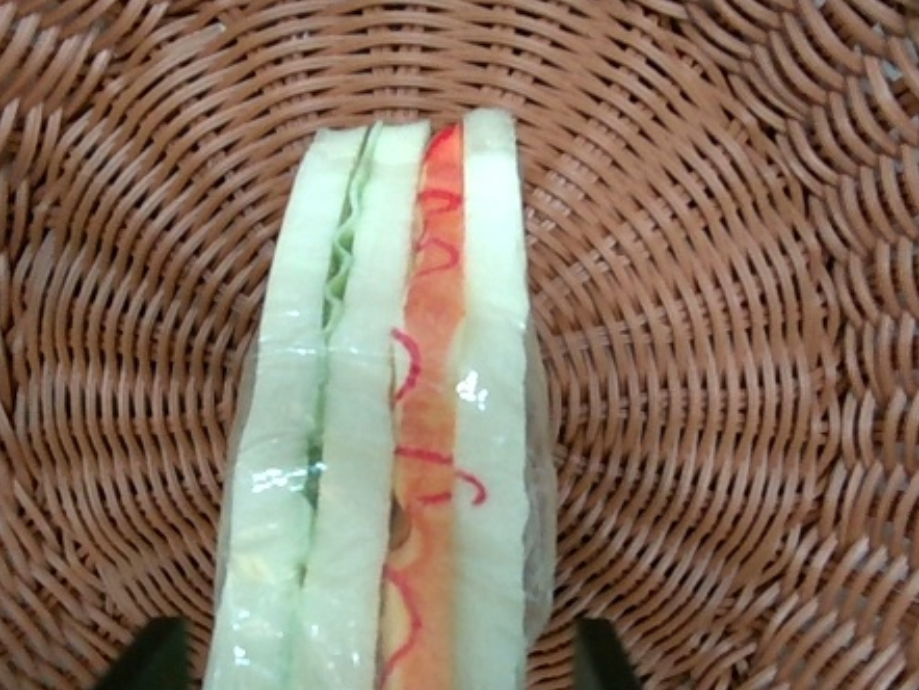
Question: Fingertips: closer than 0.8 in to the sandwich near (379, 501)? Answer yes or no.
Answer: No

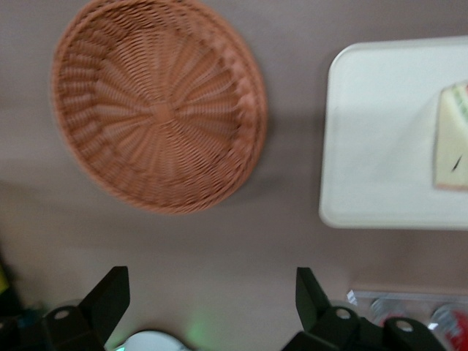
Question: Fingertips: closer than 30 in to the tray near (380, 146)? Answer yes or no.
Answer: Yes

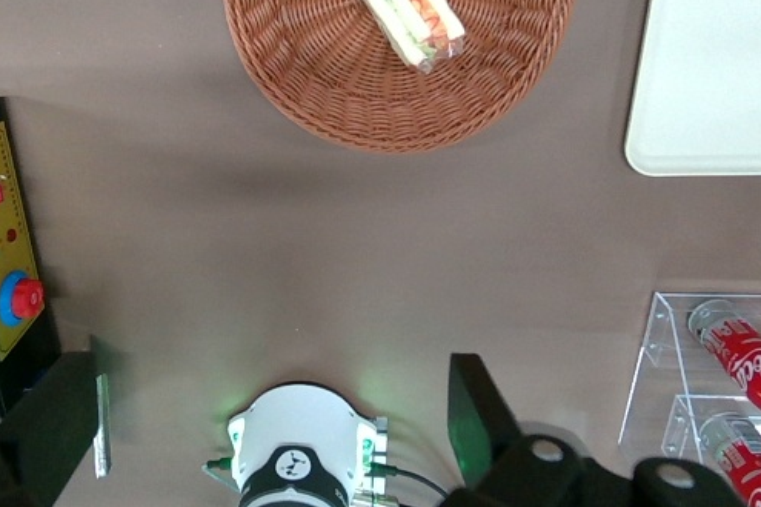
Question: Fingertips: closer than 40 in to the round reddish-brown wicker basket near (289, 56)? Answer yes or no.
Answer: Yes

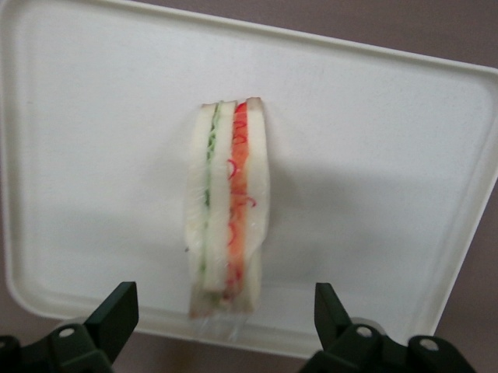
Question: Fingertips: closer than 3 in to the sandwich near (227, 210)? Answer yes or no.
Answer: Yes

